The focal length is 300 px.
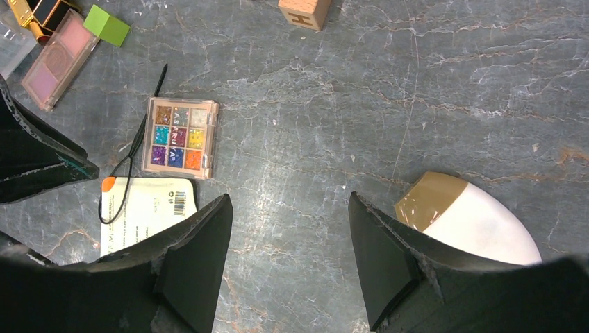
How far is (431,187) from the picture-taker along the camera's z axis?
0.664 ft

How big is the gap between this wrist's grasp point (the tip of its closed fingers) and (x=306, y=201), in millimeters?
101

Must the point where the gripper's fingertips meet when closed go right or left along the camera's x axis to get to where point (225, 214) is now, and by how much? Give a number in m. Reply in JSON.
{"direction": "left", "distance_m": 0.029}

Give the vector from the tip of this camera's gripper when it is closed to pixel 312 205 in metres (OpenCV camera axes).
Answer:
(0.017, 0.015, 0.098)

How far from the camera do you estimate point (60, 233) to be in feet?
1.082

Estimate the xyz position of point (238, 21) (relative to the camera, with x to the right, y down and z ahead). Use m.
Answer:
(-0.049, -0.131, 0.269)

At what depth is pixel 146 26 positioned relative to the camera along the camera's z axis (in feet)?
0.978

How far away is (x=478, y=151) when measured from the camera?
21.3cm

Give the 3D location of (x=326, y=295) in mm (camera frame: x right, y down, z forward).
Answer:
(27, 104, 243)

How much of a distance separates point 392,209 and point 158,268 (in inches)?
7.61

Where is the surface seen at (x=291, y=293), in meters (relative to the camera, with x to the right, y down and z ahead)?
(-0.001, 0.106, 0.252)

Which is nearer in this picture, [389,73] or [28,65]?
[389,73]

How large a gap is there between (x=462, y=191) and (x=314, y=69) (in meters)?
0.144

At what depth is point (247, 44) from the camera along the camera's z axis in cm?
26.6

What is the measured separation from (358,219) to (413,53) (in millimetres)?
159

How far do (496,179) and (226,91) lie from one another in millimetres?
226

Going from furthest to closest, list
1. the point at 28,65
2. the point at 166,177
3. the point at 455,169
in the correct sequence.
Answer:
the point at 28,65 → the point at 166,177 → the point at 455,169

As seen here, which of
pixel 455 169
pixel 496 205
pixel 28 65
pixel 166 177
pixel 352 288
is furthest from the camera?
pixel 28 65

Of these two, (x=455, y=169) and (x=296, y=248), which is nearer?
(x=455, y=169)

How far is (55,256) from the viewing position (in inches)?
13.06

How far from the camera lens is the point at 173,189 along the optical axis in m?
0.284

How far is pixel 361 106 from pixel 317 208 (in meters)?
0.089

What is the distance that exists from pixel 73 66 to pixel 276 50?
22.7 cm

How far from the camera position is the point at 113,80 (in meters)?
0.310

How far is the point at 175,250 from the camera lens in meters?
0.080

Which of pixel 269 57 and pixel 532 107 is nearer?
pixel 532 107

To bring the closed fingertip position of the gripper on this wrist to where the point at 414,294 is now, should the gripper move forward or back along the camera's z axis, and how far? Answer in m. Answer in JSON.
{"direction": "back", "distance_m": 0.078}
